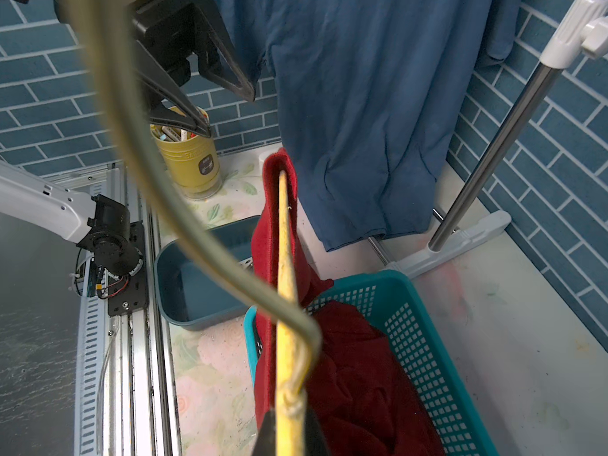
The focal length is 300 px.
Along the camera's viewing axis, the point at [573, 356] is 525 mm out.
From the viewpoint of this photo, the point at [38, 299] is 529 mm away.
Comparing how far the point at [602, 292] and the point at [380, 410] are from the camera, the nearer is the point at [380, 410].
